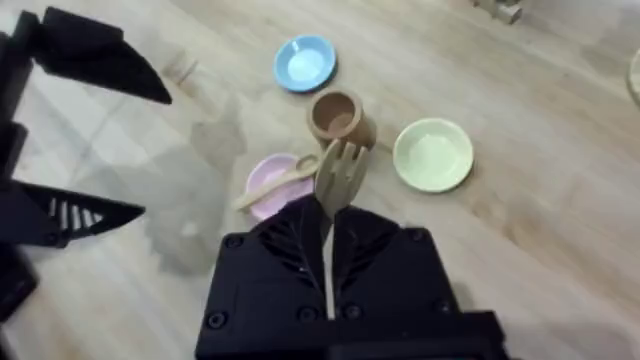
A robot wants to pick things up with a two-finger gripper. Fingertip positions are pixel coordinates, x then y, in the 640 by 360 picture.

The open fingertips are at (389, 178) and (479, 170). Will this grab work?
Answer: Yes

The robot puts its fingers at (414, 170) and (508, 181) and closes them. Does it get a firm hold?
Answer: No

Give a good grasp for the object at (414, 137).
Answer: [[388, 152], [477, 162]]

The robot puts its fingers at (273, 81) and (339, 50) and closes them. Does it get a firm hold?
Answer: Yes

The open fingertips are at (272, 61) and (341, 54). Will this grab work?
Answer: Yes

